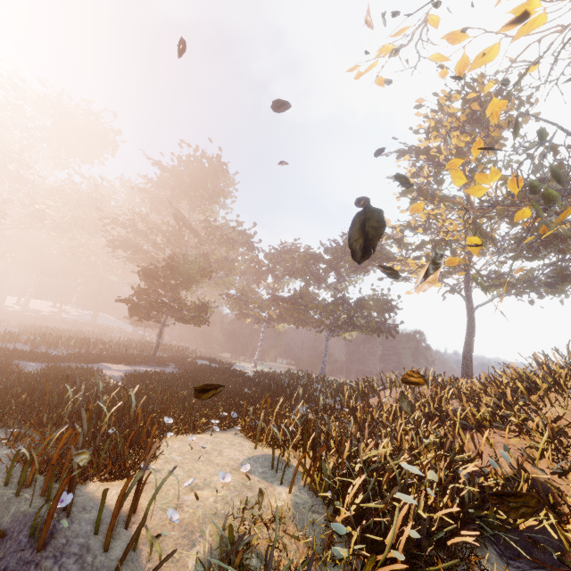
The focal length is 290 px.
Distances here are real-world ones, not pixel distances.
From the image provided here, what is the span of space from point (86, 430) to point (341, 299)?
28214mm

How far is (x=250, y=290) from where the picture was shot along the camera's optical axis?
1937 inches

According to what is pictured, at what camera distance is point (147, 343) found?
111 ft

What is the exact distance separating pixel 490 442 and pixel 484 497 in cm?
145

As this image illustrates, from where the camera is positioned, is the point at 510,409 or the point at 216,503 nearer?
the point at 216,503

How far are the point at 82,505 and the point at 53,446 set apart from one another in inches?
78.8

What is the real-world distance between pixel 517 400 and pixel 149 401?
12557mm

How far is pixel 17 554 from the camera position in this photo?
3566mm

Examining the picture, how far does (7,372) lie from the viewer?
1187 cm

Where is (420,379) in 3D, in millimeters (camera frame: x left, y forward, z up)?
(-1390, 2936, -968)

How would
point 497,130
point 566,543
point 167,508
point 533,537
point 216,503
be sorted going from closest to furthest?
point 167,508 → point 216,503 → point 566,543 → point 533,537 → point 497,130

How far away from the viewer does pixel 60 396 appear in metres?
9.12

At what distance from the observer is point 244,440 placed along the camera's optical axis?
8.55m

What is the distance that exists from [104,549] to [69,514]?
2.96 ft

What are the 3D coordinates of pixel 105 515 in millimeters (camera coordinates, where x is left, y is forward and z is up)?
(2799, 4445, -3577)

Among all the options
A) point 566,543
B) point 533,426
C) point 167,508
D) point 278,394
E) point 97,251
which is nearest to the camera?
point 167,508

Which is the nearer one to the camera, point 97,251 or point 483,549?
point 483,549

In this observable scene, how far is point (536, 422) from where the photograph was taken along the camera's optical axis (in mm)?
8336

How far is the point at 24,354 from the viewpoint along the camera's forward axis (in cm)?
1648

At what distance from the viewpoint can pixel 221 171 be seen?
3781cm

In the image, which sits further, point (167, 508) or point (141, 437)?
point (141, 437)

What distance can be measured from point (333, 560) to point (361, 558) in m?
0.57

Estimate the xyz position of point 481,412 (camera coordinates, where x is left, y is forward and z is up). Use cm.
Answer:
(-656, 957, -426)
